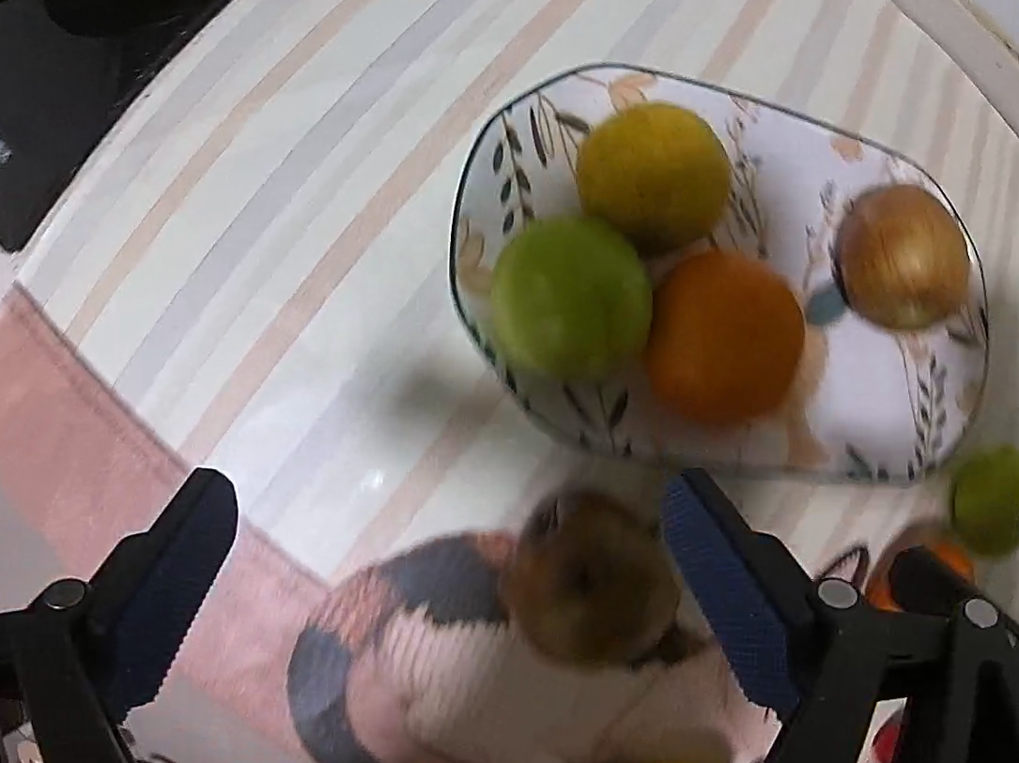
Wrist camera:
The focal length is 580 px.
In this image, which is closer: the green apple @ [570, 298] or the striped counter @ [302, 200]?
the green apple
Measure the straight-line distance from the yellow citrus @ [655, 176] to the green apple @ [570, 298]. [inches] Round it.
2 inches
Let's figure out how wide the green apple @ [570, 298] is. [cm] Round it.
5 centimeters
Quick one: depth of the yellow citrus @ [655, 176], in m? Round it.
0.18 meters
